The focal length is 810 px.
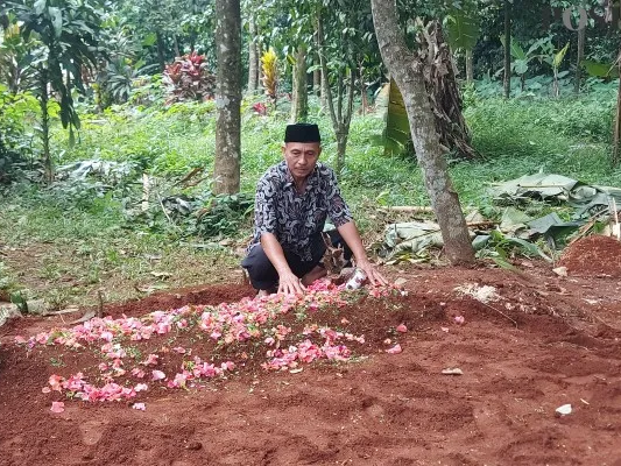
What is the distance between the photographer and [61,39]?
9.32 m

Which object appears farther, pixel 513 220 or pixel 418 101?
pixel 513 220

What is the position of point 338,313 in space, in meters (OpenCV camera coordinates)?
(0.15, 0.42, 4.24)

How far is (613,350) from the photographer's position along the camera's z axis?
3969 millimetres

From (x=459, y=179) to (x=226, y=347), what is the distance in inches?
238

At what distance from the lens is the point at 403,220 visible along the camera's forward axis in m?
7.74

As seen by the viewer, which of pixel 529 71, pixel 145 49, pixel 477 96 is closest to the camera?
pixel 477 96

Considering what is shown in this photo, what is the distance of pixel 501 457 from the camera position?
2823 mm

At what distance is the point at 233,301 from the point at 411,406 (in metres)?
2.56

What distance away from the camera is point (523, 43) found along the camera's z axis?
17.2m

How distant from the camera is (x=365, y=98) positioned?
1524 cm

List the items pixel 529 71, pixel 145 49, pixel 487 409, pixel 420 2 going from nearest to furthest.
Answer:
pixel 487 409 < pixel 420 2 < pixel 529 71 < pixel 145 49

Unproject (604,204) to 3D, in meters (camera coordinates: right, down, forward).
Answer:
(2.66, -0.26, 7.39)

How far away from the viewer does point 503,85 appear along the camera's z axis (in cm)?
1552

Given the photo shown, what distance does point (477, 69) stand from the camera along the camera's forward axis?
60.1ft

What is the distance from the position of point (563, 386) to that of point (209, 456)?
1528 millimetres

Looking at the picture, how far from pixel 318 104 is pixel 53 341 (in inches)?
525

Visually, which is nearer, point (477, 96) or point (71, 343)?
point (71, 343)

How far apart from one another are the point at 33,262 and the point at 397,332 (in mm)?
3955

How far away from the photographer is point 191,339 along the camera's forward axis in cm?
394

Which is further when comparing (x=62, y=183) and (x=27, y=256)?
(x=62, y=183)

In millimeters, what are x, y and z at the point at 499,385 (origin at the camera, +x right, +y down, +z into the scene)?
(812, 654, 3492)

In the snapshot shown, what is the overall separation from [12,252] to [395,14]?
406cm
